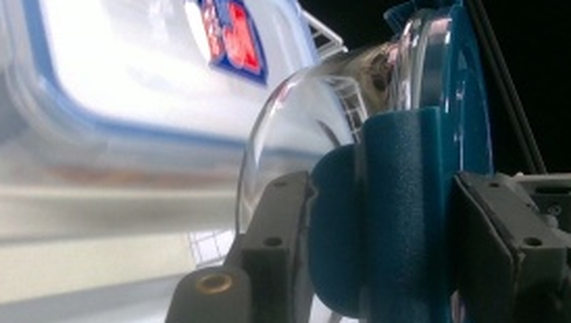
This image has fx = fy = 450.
Question: Give me the range from the camera to pixel (128, 163).
Answer: 18.5 cm.

Question: Give me the range from the camera to pixel (538, 144).
Answer: 116.9 cm.

Question: Give me the range from the camera to pixel (492, 15).
Answer: 125.6 cm.

Question: Give me the range from the camera to pixel (165, 201).
Answer: 24.6 cm.

